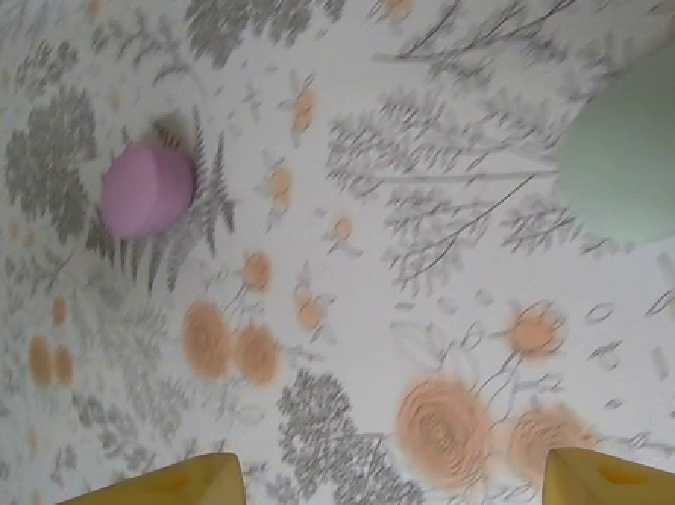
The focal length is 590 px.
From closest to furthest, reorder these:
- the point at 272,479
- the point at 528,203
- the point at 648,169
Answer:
the point at 648,169, the point at 528,203, the point at 272,479

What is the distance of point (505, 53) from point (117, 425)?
12.78 inches

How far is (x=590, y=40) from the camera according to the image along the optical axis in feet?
0.56

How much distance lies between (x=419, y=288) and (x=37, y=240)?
0.35 m

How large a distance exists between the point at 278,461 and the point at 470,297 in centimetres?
13.3

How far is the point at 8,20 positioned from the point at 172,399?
13.23 inches

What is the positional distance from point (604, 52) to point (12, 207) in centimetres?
46.0

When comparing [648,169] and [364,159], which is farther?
[364,159]

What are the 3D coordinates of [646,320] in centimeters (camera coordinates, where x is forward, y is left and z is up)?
(16.4, -9.0, -2.0)

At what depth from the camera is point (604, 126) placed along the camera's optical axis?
16.8 cm

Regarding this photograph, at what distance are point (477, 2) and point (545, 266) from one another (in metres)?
0.09

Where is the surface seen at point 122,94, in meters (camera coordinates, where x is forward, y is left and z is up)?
(0.361, 0.127, 0.094)

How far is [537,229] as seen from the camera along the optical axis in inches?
7.33

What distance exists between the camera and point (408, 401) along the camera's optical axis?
0.23 meters

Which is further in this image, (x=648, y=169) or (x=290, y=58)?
(x=290, y=58)

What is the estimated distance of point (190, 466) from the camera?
87 millimetres

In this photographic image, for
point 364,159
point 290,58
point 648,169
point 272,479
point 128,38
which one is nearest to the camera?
point 648,169

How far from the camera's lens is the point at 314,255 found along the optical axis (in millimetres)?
256

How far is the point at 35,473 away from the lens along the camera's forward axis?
479 millimetres

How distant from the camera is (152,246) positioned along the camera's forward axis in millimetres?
345

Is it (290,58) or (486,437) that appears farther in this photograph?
(290,58)

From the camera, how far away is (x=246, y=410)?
0.964 feet

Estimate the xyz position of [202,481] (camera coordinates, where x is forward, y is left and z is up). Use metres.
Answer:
(0.082, 0.018, -0.031)
